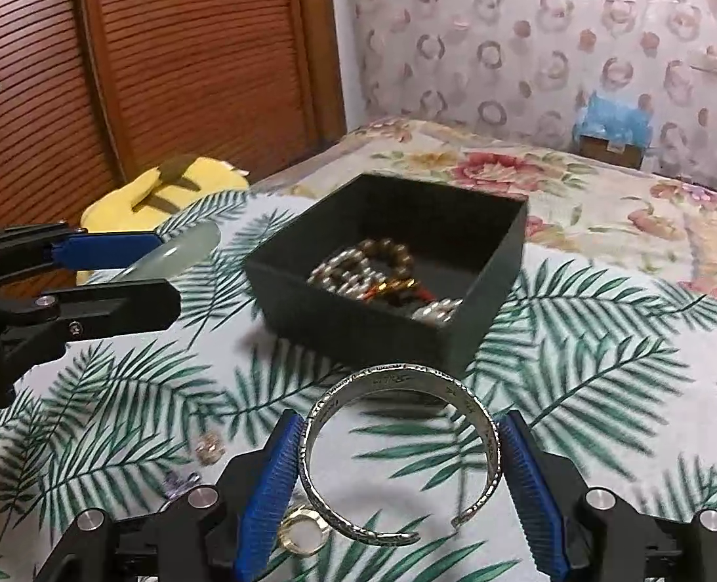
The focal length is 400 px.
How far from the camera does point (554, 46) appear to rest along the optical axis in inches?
59.01

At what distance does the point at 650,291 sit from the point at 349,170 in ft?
3.21

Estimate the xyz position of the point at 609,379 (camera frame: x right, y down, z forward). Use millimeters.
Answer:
(136, 47, 186)

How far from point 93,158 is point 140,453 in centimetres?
86.3

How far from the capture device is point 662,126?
1.39 metres

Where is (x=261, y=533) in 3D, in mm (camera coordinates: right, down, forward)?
(-22, 52, 75)

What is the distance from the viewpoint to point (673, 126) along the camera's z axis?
4.431ft

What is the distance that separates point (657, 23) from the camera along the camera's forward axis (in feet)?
3.73

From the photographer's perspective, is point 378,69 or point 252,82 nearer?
point 252,82

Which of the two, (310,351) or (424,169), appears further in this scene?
(424,169)

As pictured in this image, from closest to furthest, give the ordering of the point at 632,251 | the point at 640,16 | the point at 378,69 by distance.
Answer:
the point at 632,251 < the point at 640,16 < the point at 378,69

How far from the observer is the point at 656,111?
137.2 centimetres

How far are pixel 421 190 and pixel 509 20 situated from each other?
1887 millimetres

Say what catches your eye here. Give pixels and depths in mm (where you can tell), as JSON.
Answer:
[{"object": "gold ring", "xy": [304, 533]}, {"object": "silver cuff bracelet", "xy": [397, 453]}, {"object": "palm-leaf cloth", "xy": [634, 402], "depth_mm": 171}]

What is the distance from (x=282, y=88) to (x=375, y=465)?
4.199 ft

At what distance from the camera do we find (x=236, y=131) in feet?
3.58

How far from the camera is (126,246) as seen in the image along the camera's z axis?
0.18m

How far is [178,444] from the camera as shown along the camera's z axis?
0.20m
